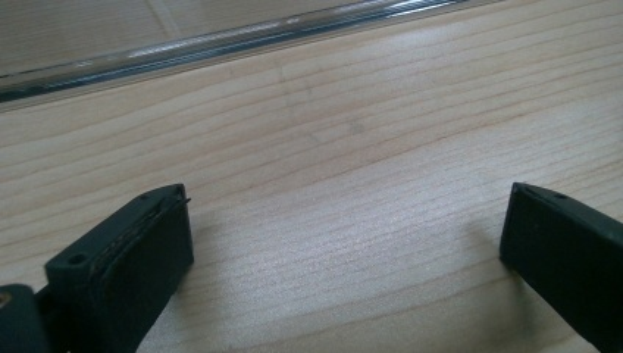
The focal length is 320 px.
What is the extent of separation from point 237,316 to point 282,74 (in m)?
0.09

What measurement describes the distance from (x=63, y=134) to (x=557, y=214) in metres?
0.15

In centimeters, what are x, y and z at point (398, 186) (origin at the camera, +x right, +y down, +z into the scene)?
(2.9, 0.3, 10.6)

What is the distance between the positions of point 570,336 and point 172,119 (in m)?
0.14

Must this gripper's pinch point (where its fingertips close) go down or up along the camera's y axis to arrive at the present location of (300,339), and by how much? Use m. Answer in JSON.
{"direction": "down", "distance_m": 0.037}

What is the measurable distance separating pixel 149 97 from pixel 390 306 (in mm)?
114

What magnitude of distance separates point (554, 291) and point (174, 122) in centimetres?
12.5

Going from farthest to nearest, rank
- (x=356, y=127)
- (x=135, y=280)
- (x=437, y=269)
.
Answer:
(x=356, y=127) > (x=437, y=269) > (x=135, y=280)

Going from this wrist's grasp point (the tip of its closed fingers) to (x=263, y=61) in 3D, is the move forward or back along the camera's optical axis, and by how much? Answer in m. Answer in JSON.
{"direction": "forward", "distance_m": 0.018}

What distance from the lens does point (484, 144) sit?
0.11 m

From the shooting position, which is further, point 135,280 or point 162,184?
point 162,184

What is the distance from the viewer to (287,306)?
9.1cm

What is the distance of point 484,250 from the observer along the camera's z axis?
0.10m

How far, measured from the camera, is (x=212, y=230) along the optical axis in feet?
0.33

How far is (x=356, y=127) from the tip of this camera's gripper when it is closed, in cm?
2.7

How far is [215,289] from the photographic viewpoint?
0.305ft

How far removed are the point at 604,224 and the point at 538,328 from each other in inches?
1.60

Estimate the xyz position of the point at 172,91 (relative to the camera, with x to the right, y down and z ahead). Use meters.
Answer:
(-0.055, -0.033, 0.125)

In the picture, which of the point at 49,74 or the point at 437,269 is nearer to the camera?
the point at 437,269

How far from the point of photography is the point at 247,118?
0.12 m

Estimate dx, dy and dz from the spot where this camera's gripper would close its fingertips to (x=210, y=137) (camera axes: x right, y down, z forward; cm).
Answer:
(-4.6, -2.2, 0.2)

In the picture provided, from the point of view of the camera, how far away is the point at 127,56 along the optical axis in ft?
0.44

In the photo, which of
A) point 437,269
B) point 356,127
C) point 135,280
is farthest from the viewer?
point 356,127

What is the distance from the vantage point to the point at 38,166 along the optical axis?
0.11 m

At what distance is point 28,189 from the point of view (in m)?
0.11

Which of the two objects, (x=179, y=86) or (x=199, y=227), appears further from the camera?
(x=179, y=86)

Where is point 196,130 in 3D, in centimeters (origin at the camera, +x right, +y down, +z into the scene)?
(-4.2, -1.7, 11.7)
